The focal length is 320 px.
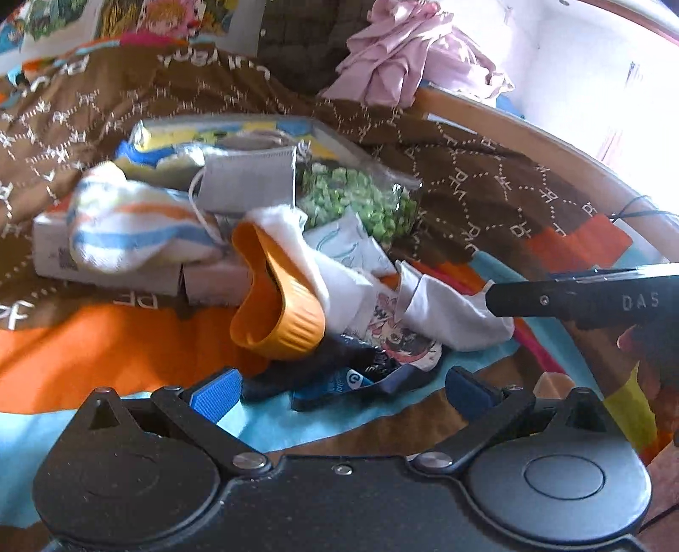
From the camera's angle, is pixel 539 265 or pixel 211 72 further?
pixel 211 72

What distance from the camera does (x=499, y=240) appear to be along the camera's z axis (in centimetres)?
35.0

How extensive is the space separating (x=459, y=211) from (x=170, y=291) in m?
0.364

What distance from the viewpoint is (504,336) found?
21.7 centimetres

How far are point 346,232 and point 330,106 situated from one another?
0.501m

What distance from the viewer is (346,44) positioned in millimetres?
659

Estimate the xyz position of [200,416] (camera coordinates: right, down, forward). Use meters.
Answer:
(-0.039, 0.033, 0.075)

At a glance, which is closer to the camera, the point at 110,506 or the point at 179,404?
the point at 110,506

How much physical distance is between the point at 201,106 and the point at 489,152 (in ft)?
1.843

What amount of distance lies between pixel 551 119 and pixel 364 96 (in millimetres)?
2636

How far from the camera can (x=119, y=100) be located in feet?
1.402

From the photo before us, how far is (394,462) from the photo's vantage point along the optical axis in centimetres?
6.0

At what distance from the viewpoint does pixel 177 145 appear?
1.464 ft

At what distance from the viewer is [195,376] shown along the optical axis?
0.524 feet

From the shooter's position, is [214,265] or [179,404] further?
[214,265]

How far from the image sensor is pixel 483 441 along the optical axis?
65mm

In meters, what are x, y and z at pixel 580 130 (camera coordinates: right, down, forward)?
(2.082, -1.430, 1.929)
